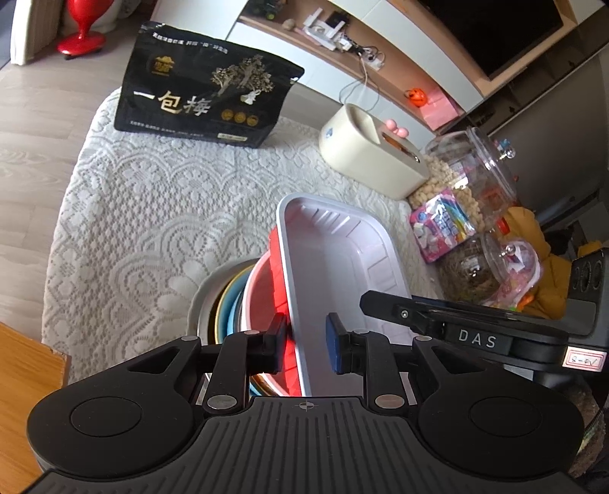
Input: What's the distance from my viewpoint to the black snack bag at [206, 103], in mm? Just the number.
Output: 332
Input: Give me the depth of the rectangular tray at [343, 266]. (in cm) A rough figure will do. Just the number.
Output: 24
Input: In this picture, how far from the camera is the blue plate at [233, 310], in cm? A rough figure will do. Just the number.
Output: 23
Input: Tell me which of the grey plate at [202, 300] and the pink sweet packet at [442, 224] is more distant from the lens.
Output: pink sweet packet
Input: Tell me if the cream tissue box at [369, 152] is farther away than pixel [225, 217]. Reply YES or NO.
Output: YES
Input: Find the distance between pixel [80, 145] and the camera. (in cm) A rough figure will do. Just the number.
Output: 64
